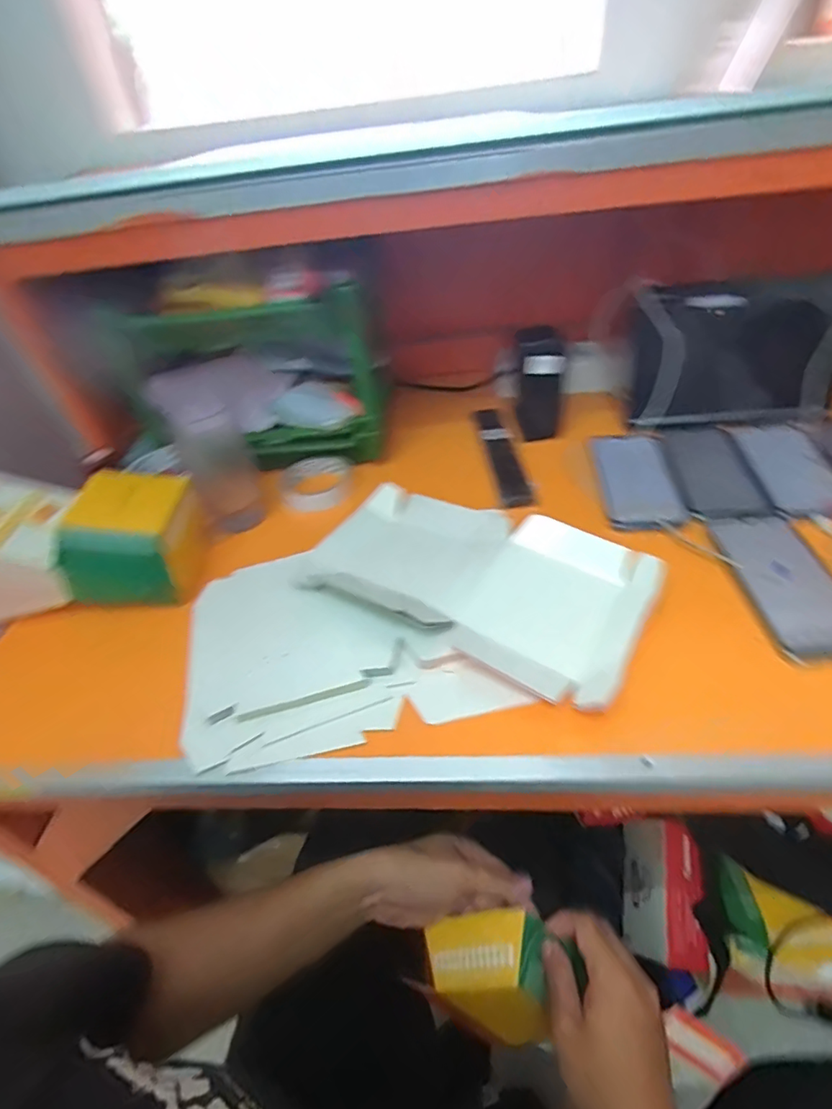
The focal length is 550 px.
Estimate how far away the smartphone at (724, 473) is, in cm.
60.1
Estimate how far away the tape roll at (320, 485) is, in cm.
68.8
